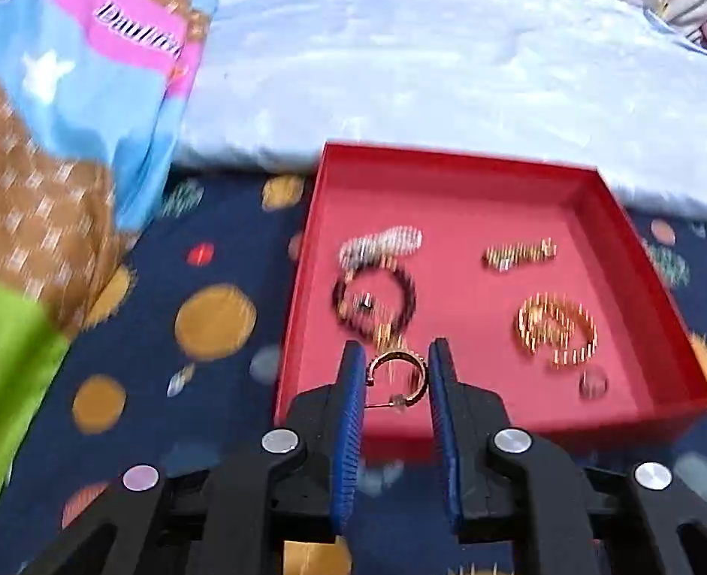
Operator: In this picture, how far from the camera is the spot at pixel (48, 198) in cm?
Robot: Approximately 29 centimeters.
Operator: how far the pale blue quilt located at (470, 74) from the red tray located at (625, 261)
Answer in cm.
Robot: Approximately 32 centimeters.
Operator: Given the pale blue quilt located at (470, 74) and the spot at pixel (593, 130), return the one farther from the camera.
Robot: The pale blue quilt located at (470, 74).
Operator: Distance, the spot at pixel (48, 198) to the spot at pixel (491, 573) in cm?
Robot: Approximately 38 centimeters.
Operator: Depth estimate for the spot at pixel (491, 573), please. Answer in cm.
Robot: Approximately 19 centimeters.
Operator: Tell me if the red tray located at (625, 261) is beyond 20 centimeters from the camera.
Robot: Yep.
Operator: depth of the spot at pixel (666, 373)
Answer in cm.
Robot: Approximately 25 centimeters.
